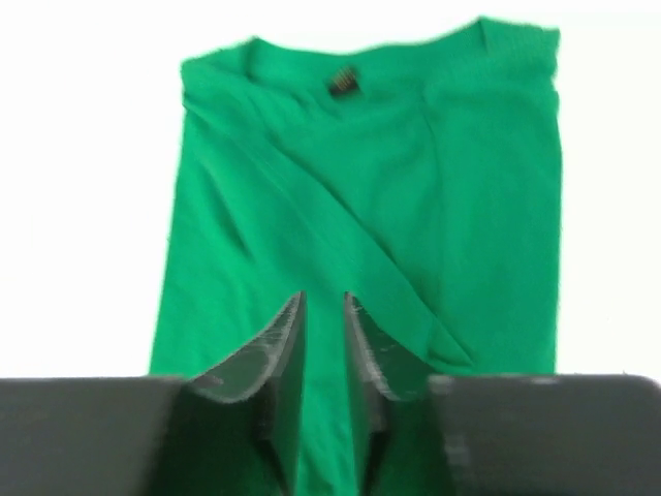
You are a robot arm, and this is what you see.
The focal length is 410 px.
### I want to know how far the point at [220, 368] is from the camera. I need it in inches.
Close to 3.3 in.

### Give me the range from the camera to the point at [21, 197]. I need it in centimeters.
About 27.5 cm.

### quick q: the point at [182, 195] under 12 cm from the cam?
no

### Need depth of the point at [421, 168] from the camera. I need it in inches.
The camera is 8.0 in from the point at [421, 168].

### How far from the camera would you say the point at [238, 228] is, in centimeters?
It's about 22.2 cm away.

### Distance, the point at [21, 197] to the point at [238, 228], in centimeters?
About 17.2 cm, straight-line.

